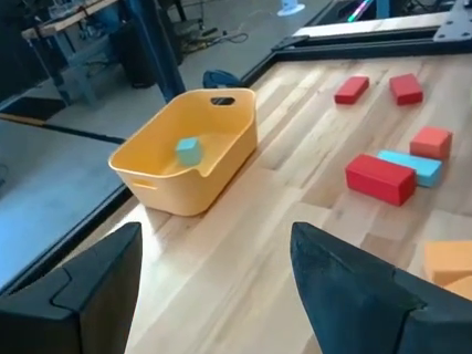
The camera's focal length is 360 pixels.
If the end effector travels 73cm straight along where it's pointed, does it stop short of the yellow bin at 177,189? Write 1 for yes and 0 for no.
0

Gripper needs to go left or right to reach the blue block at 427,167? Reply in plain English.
Right, I think.

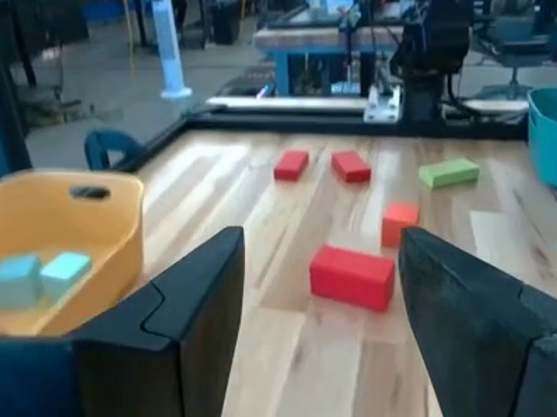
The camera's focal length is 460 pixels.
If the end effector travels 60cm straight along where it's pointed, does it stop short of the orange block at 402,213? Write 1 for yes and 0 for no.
0

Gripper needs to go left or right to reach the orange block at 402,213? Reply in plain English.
Right, I think.

